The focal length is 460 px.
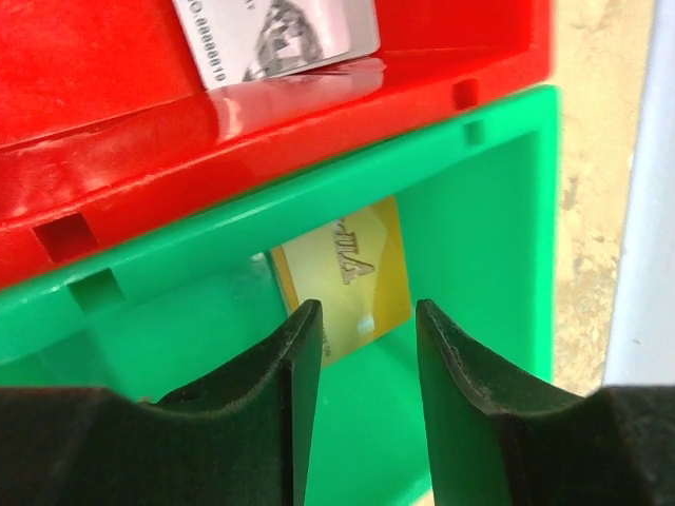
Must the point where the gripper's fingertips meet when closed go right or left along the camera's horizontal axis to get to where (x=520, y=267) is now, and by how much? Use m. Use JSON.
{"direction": "right", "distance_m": 0.051}

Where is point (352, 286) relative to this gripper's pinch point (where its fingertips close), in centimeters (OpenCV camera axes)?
(-0.3, -0.3, 5.2)

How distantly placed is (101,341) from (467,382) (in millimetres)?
130

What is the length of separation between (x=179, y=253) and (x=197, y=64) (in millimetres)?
81

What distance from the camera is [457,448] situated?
76 mm

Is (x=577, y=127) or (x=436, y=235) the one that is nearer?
(x=436, y=235)

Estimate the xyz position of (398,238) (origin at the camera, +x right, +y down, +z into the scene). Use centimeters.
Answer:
(2.8, -0.6, 20.5)

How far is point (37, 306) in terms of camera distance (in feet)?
0.249

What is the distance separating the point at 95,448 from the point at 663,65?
36.8 centimetres

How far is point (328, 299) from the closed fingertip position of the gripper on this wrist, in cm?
4.9

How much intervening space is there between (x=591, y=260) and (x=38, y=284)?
1.088 ft

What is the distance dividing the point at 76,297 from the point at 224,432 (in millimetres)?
41

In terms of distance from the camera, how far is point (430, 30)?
0.474ft

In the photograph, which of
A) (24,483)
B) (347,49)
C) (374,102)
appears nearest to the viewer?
(24,483)

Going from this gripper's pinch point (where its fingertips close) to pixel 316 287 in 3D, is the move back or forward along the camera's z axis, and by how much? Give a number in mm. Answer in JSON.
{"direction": "forward", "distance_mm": 43}

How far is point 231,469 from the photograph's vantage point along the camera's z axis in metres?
0.057

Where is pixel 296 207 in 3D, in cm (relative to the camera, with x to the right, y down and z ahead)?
(-0.8, -0.9, 9.4)

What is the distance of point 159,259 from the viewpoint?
0.083 meters

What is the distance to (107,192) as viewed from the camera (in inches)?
3.05

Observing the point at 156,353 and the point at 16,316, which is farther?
the point at 156,353

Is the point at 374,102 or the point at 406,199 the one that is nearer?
the point at 374,102

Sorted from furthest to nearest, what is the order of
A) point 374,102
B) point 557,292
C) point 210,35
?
1. point 557,292
2. point 210,35
3. point 374,102

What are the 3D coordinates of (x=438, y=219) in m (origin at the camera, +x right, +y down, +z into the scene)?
(0.039, -0.013, 0.177)

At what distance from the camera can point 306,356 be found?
0.111m

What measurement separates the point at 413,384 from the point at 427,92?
12.2 centimetres

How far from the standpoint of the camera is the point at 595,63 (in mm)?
251

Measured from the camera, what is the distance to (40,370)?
0.150 metres
